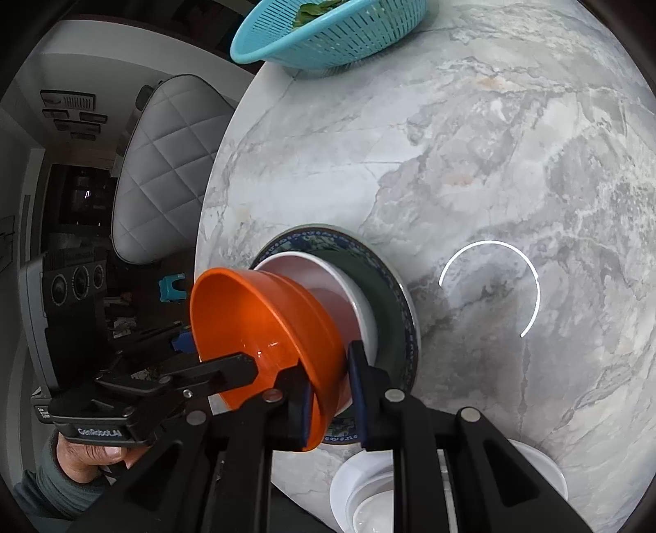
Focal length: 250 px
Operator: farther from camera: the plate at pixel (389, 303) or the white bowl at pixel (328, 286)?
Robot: The white bowl.
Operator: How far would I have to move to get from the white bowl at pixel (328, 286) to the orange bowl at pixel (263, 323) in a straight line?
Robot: ~0.051 m.
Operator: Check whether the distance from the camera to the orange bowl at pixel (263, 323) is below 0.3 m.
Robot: Yes.
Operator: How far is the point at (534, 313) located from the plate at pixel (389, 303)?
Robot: ~0.099 m.
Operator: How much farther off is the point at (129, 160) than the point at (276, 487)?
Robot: ~0.123 m.
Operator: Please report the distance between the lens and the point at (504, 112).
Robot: ~0.120 m.
